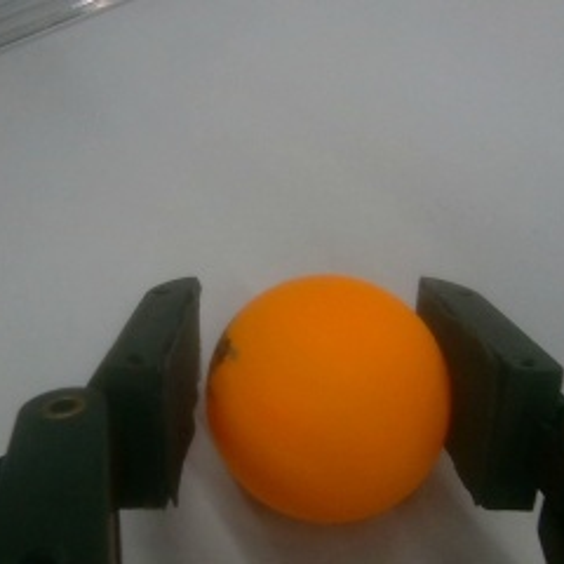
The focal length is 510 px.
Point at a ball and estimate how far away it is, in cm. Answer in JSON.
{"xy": [327, 393], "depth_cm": 6.5}
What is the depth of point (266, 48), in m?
0.18
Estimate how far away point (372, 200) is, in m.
0.14
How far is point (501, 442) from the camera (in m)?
0.07
